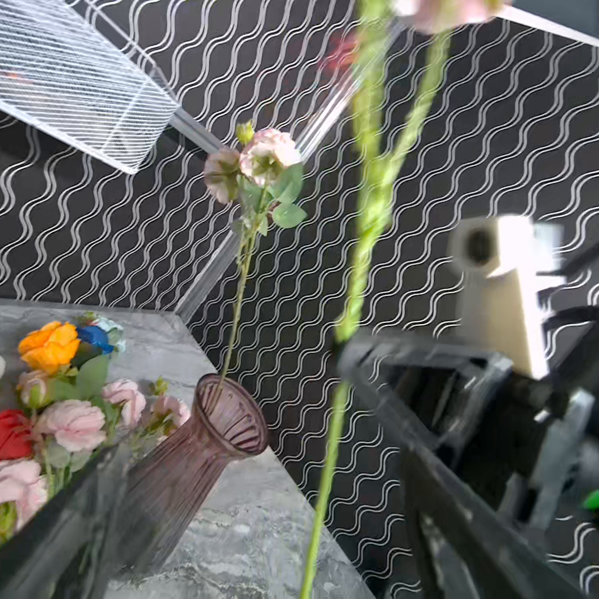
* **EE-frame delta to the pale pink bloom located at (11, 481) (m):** 0.24 to the left, 0.21 down and 0.15 forward
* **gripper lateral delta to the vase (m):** 0.09 to the left
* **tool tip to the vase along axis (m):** 0.16
